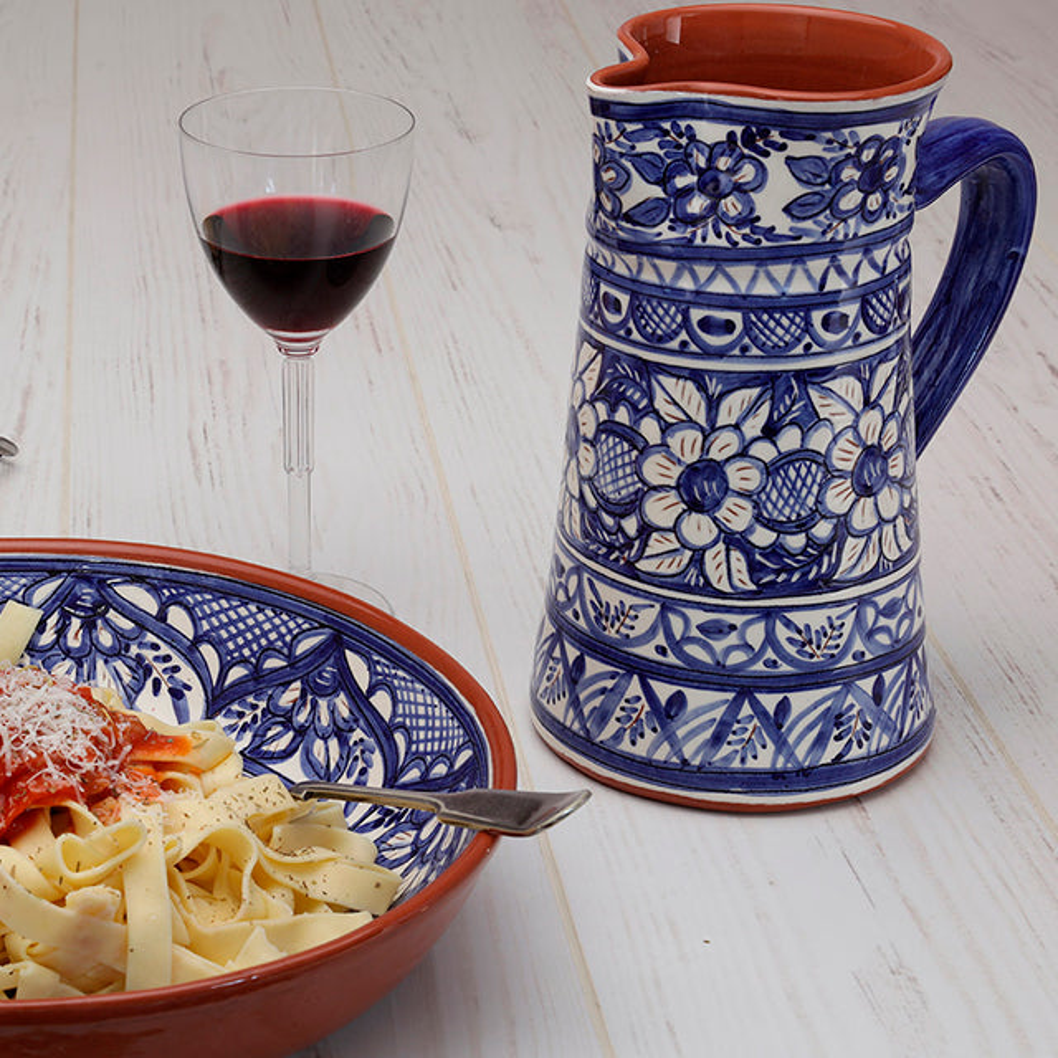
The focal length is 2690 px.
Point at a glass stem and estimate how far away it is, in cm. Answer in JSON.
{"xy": [298, 455], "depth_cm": 104.5}
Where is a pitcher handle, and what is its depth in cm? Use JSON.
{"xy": [971, 253], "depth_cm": 94.1}
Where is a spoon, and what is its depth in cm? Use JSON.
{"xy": [462, 805], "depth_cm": 82.2}
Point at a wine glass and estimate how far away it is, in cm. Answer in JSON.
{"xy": [298, 237], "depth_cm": 98.6}
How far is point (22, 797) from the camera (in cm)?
84.9
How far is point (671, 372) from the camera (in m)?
0.888
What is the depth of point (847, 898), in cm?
89.4
